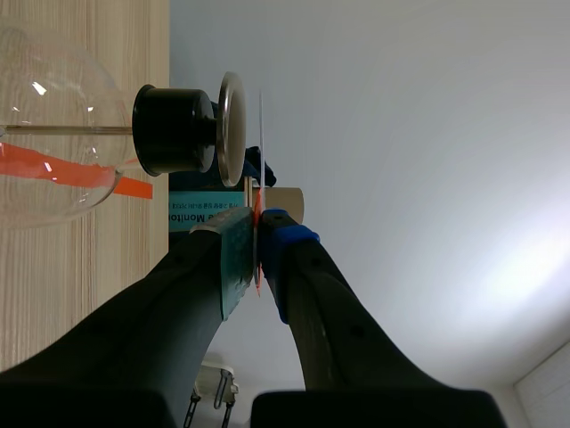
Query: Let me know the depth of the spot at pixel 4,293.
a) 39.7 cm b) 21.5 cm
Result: b)
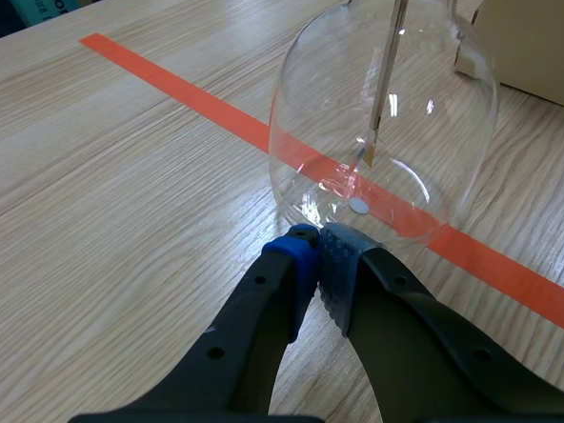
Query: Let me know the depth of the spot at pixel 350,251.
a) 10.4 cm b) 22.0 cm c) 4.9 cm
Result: a)
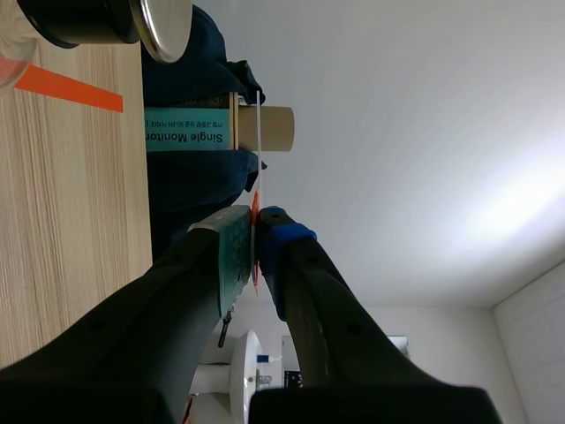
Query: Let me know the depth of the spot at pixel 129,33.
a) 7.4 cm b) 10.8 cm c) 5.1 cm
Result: b)
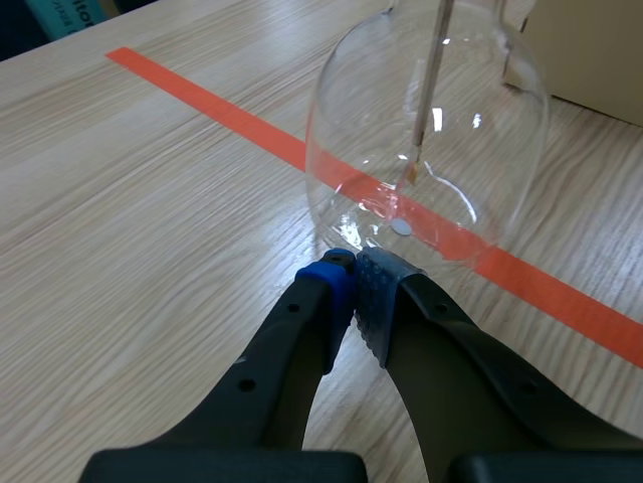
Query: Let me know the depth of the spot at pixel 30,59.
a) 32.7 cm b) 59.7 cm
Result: a)
